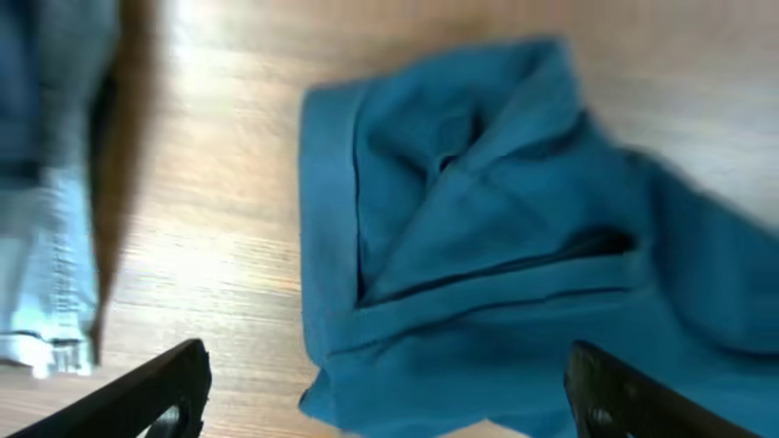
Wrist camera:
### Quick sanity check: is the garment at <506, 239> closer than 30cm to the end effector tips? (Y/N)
Y

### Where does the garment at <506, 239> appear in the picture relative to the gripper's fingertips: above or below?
above

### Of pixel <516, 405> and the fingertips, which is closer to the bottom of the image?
pixel <516, 405>

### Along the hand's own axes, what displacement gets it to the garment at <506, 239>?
6.1cm to the right; 2.6cm down; 10.8cm forward

